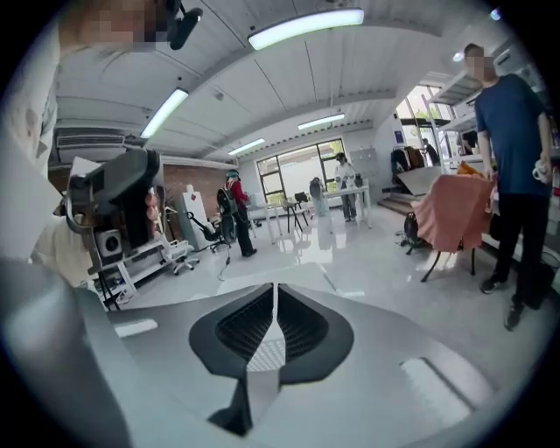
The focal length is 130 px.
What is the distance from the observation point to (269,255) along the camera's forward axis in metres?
2.158

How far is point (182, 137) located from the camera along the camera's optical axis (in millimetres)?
2493

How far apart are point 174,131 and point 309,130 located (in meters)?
4.012

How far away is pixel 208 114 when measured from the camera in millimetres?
2067

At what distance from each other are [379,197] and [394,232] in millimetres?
2696

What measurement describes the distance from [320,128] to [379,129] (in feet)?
7.017

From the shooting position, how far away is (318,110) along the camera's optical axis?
2.448 meters

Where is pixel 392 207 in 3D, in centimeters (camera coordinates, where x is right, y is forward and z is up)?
(285.5, 269.1, 31.0)

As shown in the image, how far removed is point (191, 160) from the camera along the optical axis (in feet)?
10.659

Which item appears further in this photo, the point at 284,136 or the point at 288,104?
the point at 284,136

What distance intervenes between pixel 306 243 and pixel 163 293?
247.4 cm

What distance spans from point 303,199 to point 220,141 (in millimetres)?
3312

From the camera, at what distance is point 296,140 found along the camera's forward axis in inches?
175.73

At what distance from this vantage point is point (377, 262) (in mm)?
1248

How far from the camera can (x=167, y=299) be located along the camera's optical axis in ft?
4.329

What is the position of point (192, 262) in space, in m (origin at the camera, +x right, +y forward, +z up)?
(-1.839, 2.504, -0.925)

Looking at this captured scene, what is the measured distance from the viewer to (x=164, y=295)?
1414 millimetres

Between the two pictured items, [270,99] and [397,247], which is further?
[270,99]

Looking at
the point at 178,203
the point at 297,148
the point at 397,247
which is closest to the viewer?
the point at 397,247

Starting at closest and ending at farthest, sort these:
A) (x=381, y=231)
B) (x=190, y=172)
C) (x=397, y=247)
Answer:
(x=397, y=247) < (x=381, y=231) < (x=190, y=172)

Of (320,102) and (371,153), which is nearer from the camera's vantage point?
(320,102)

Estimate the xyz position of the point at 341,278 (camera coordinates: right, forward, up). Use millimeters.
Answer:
(645, 1202, -593)

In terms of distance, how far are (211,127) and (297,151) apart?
3.306 m
